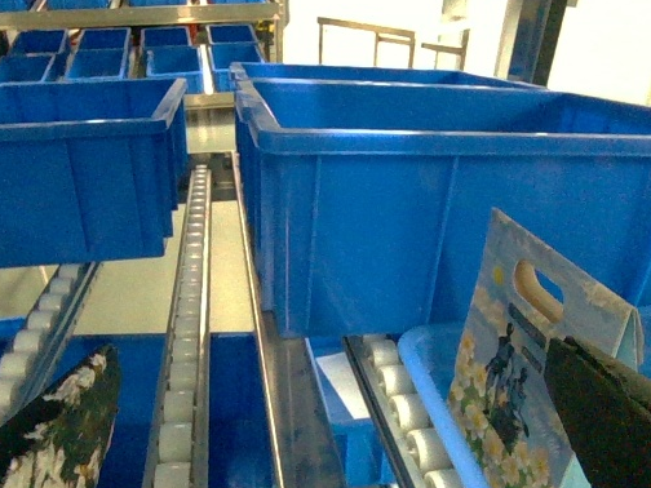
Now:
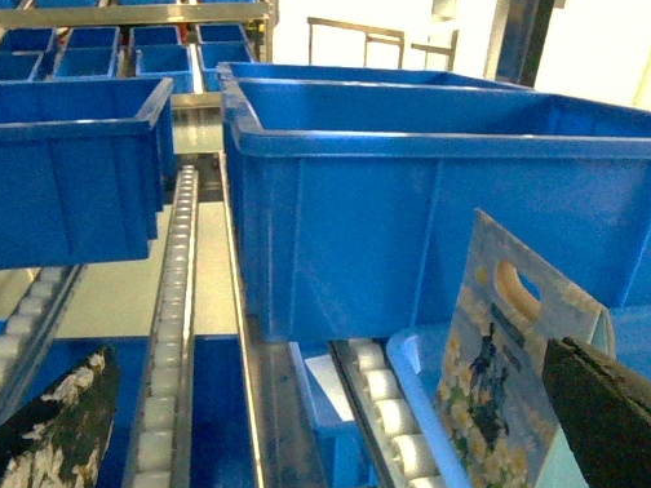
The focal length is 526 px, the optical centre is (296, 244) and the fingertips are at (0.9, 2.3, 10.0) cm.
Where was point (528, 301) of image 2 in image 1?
[549, 301]
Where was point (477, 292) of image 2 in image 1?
[493, 291]
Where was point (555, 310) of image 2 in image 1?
[581, 311]
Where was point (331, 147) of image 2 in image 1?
[346, 145]
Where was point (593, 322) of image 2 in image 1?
[622, 323]
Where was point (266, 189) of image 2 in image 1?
[283, 186]
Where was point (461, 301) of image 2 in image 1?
[476, 300]
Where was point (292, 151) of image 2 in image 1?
[309, 149]
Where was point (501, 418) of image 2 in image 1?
[520, 420]
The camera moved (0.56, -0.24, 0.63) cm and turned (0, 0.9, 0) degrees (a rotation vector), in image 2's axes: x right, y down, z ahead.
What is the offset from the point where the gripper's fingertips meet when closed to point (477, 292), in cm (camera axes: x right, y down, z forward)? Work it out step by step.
Match in image 1: (493, 291)
Lens distortion: small
Without the rotation = (493, 291) rotated by (0, -0.9, 0) degrees = (484, 291)
Parallax in x = 484 - 477 = 7 px, too small to triangulate
Estimated depth ≈ 31.0 cm
Right of the camera = (x - centre x) * depth / focal length = (477 - 296) * 31.0 / 526 = 10.7 cm
Down from the camera = (y - centre y) * depth / focal length = (292 - 244) * 31.0 / 526 = 2.8 cm
Offset = (right, down, depth) - fingertips = (10.7, 2.8, 31.0) - (0.9, 2.3, 10.0) = (9.8, 0.5, 21.0) cm
Between the fingers? no
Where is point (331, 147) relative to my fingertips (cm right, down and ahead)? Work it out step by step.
Match in image 1: (346, 145)
Lens distortion: small
Without the rotation = (346, 145) rotated by (0, -0.9, 0) degrees = (338, 145)
Parallax in x = 338 - 331 = 7 px, too small to triangulate
Estimated depth ≈ 34.6 cm
Right of the camera = (x - centre x) * depth / focal length = (331 - 296) * 34.6 / 526 = 2.3 cm
Down from the camera = (y - centre y) * depth / focal length = (147 - 244) * 34.6 / 526 = -6.4 cm
Offset = (right, down, depth) - fingertips = (2.3, -6.4, 34.6) - (0.9, 2.3, 10.0) = (1.4, -8.7, 24.6) cm
Between the fingers? no
